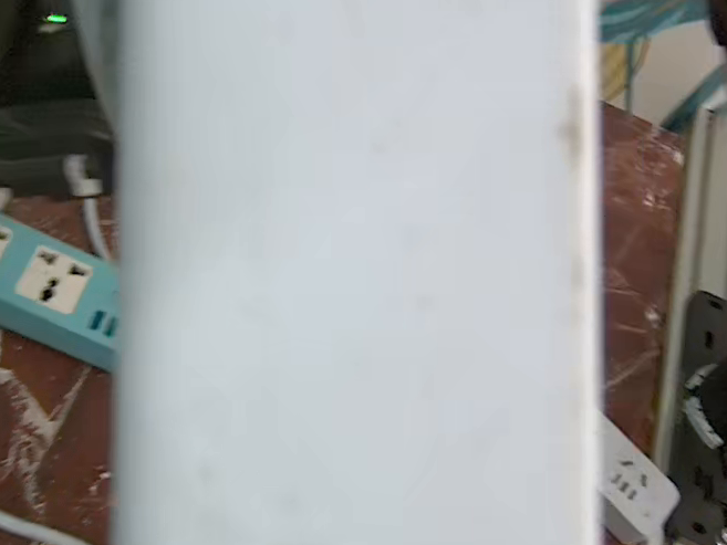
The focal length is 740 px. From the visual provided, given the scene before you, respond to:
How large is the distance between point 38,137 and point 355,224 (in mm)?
225

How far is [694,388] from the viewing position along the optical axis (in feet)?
1.82

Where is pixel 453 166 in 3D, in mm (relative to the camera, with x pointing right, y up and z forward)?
(6, 7, 50)

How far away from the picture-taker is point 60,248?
45.0 centimetres

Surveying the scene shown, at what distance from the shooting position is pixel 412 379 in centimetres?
4.9

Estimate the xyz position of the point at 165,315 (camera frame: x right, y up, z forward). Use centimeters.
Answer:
(-1.4, -0.3, 5.0)

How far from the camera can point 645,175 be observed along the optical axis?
2.258ft

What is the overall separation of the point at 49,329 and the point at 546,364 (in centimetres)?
43.8

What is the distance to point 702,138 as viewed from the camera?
28.94 inches

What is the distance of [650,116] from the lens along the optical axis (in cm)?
78.3

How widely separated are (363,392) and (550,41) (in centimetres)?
2.5

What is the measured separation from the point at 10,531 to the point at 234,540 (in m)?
0.42

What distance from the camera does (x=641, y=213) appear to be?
0.66 m

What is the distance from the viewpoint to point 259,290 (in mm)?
49

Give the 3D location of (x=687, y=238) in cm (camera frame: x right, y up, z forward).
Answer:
(27.8, 2.7, 65.7)

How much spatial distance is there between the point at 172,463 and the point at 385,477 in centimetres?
1.4

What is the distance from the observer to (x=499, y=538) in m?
0.05
